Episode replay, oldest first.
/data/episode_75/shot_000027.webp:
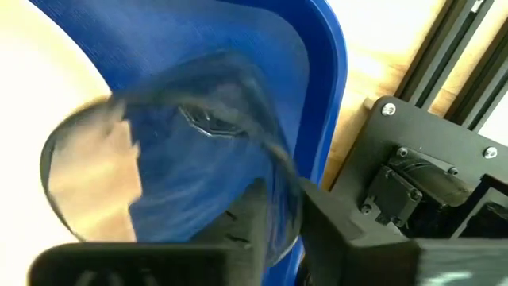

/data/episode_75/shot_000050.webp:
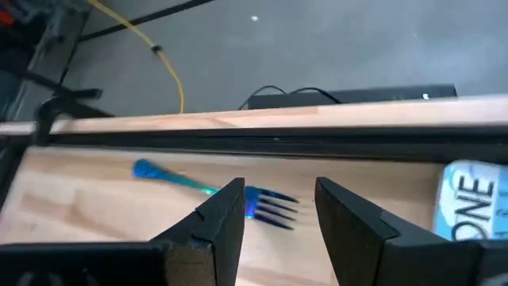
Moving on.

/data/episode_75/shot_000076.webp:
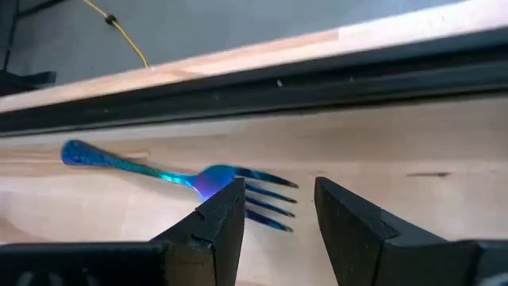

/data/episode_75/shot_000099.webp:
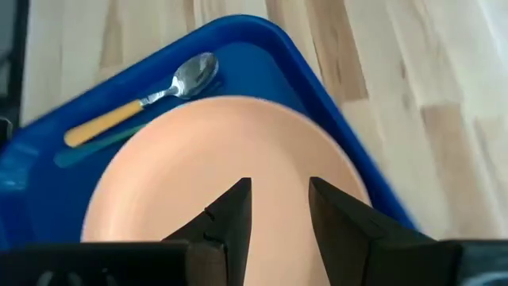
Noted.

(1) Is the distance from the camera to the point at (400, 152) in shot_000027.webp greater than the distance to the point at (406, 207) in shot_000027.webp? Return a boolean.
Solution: True
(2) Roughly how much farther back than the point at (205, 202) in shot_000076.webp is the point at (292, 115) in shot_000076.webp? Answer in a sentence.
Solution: With the point at (205, 202) in shot_000076.webp set to zero depth, the point at (292, 115) in shot_000076.webp sits at 5.1 cm.
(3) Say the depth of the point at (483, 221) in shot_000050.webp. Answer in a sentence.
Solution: The depth of the point at (483, 221) in shot_000050.webp is 13.2 cm.
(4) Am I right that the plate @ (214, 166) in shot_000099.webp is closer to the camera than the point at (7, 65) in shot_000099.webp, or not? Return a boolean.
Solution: True
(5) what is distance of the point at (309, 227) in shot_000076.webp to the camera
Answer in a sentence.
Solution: The z-distance from the camera to the point at (309, 227) in shot_000076.webp is 11.9 cm.
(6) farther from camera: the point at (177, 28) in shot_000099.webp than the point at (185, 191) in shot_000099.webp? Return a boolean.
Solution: True
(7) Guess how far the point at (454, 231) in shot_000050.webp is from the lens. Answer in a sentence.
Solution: The distance between the camera and the point at (454, 231) in shot_000050.webp comes out to 13.6 cm.
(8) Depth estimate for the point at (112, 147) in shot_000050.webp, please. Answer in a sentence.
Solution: Judging by eye, the point at (112, 147) in shot_000050.webp is 32.7 cm from the camera.
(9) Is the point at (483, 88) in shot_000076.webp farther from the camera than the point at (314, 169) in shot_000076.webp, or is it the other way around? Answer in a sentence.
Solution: For the point at (483, 88) in shot_000076.webp versus the point at (314, 169) in shot_000076.webp, the deeper object is the point at (314, 169) in shot_000076.webp.
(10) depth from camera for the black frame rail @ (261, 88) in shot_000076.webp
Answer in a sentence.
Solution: From where the picture was taken, the black frame rail @ (261, 88) in shot_000076.webp is about 12.3 cm away.
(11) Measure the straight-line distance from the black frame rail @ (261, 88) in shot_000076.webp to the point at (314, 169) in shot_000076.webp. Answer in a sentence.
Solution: The black frame rail @ (261, 88) in shot_000076.webp and the point at (314, 169) in shot_000076.webp are 4.6 cm apart.
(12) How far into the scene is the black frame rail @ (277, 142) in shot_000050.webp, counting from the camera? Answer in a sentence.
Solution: Measured from the camera, the black frame rail @ (277, 142) in shot_000050.webp is 19.8 cm away.
